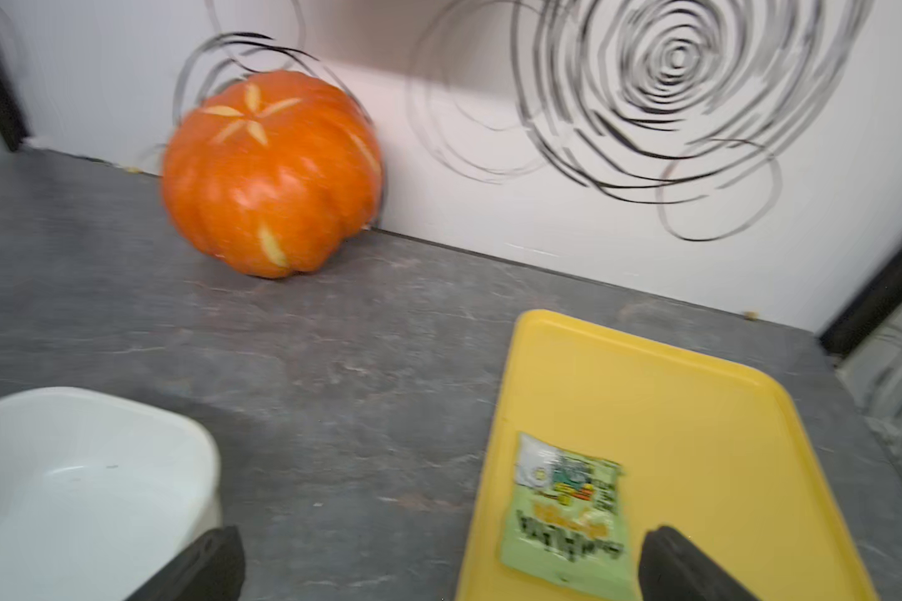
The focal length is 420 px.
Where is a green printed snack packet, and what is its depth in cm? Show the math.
Pixel: (568, 513)
Opposite edges: (509, 507), (628, 528)
Size in pixels = √((628 - 509)² + (528 - 507)²) = 121 px
Real size ≈ 8.5 cm
Depth = focal length · real size / size in pixels = 420 · 8.5 / 121 = 29.5 cm
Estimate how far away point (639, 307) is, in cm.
51.5
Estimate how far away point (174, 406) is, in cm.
34.4
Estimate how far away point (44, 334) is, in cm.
38.1
